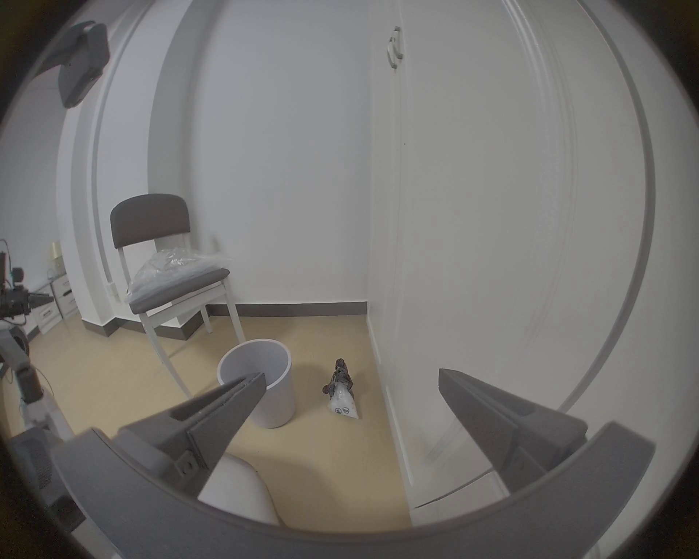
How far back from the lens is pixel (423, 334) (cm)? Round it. 30
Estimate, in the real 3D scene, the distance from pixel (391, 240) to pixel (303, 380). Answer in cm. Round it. 65
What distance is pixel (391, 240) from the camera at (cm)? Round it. 47
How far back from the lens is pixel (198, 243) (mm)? 944
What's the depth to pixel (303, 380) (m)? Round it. 0.71
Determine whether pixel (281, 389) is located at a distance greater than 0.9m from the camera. no
